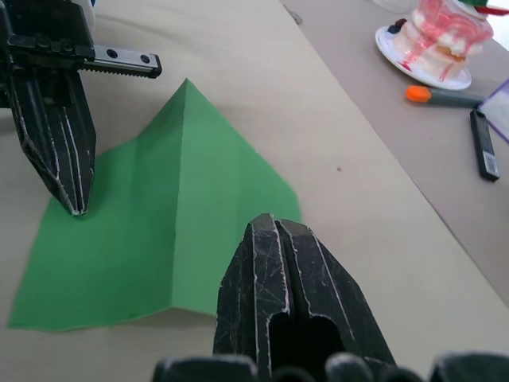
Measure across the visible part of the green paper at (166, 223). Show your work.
Real size ≈ 13.4 cm
Opposite edges: (55, 330), (249, 146)
Size in the image = sqrt((249 - 55)^2 + (330 - 146)^2) = 267 px
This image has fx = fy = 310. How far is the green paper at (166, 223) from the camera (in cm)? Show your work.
Depth = focal length * real size / size in the image = 310 * 13.4 / 267 = 15.6 cm
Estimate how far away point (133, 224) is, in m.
0.151
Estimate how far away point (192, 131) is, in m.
0.175
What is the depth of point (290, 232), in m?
0.078
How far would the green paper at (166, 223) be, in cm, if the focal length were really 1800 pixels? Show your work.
Depth = focal length * real size / size in the image = 1800 * 13.4 / 267 = 90.3 cm
